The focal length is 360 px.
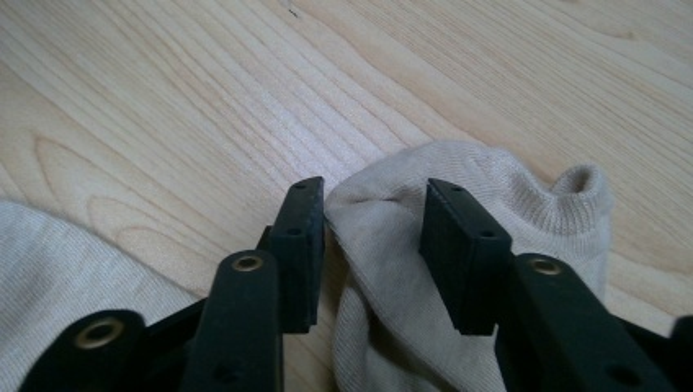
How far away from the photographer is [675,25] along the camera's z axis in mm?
184

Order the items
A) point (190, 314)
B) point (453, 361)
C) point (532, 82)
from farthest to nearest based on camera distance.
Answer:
point (532, 82)
point (453, 361)
point (190, 314)

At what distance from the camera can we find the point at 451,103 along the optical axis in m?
0.145

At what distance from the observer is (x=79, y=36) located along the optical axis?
0.451 ft

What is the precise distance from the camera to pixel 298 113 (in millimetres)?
134

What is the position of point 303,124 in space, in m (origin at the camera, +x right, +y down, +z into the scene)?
(-0.016, -0.026, 0.132)

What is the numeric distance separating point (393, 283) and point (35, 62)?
0.151 metres

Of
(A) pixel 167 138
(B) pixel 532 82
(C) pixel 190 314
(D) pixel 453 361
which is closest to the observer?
(C) pixel 190 314

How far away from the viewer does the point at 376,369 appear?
88 mm

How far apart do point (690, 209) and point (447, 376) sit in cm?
12.8

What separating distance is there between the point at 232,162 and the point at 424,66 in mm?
89

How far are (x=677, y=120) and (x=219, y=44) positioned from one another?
0.658 ft

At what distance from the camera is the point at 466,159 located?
0.373 ft

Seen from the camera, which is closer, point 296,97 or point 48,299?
point 48,299

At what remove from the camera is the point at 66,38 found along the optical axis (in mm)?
137

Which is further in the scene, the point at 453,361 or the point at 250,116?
the point at 250,116

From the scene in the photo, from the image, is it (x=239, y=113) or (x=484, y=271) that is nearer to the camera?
(x=484, y=271)

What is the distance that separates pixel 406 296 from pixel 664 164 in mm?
134

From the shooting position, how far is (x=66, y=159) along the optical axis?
11.7cm

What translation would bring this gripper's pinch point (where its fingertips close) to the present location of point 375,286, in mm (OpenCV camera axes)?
(-1, 17, -22)

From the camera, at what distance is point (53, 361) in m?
0.048

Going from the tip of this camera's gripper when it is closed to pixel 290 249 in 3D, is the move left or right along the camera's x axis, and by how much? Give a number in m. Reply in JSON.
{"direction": "left", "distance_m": 0.020}

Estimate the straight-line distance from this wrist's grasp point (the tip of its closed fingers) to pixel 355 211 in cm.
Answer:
1.6

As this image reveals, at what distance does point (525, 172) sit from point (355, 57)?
8.1 centimetres

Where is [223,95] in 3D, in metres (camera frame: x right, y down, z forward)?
(-0.046, -0.038, 0.134)

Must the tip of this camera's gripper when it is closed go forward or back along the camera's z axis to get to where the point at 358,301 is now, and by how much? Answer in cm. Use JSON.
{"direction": "back", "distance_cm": 2.2}

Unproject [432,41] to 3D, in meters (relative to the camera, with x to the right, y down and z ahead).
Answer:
(0.038, -0.069, 0.158)
